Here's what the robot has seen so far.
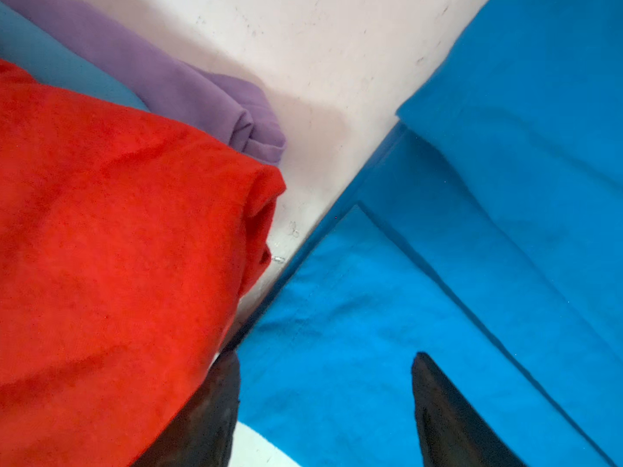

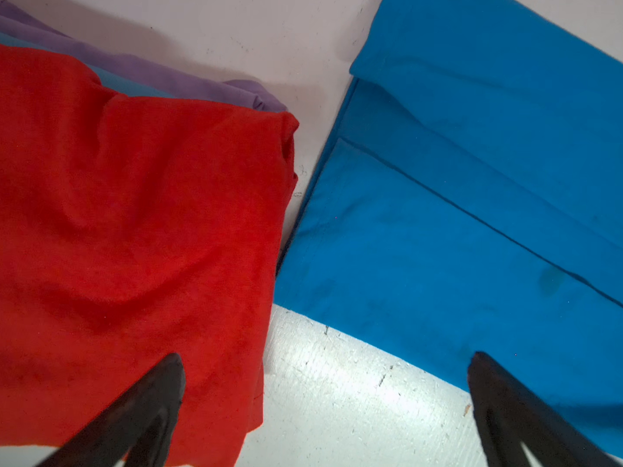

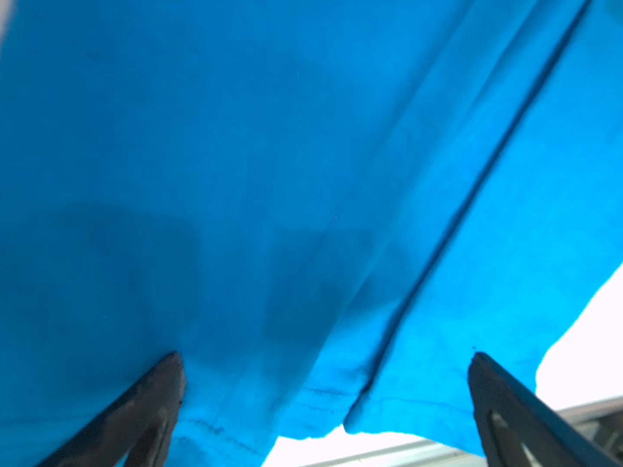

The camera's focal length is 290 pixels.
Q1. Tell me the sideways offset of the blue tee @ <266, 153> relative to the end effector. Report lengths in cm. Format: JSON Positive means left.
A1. {"left_cm": 1.6}

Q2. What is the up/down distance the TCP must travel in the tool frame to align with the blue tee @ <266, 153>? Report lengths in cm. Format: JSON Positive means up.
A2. {"up_cm": 6.2}

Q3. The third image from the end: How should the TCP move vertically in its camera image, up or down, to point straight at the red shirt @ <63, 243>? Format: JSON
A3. {"answer": "up"}

